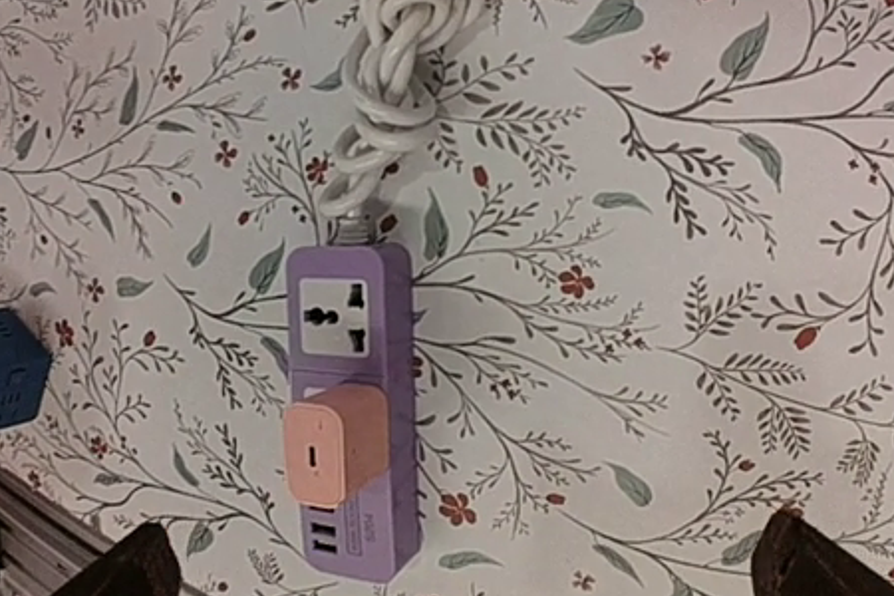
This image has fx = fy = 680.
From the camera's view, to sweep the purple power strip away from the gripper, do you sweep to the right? no
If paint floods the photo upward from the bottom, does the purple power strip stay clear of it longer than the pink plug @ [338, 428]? no
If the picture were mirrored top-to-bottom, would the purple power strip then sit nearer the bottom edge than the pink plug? no
